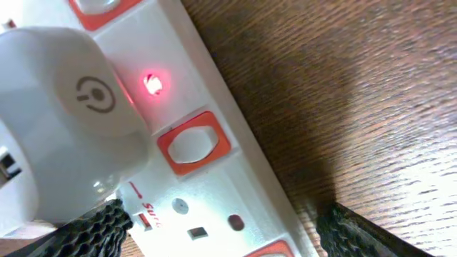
Query: How far do you have to raise or lower the gripper, in its own frame, to point straight at the white adapter located at (65,107) in meters?
Result: 0.056 up
Query: The socket located at (215,186): nearer than 0.01 m to the end effector's fingertips?
Result: no
Query: Is the white adapter located at (65,107) on the gripper's right or left side?
Result: left
